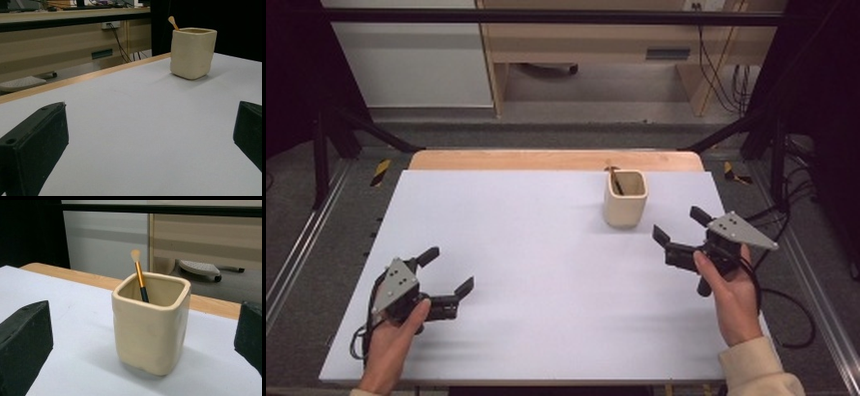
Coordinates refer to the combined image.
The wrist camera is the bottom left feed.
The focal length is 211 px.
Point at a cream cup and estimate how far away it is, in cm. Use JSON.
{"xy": [151, 322], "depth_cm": 22.4}
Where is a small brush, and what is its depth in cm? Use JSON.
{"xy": [139, 277], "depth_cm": 28.0}
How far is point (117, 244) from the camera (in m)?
1.639
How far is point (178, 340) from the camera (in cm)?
25.3
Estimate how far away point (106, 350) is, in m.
0.316
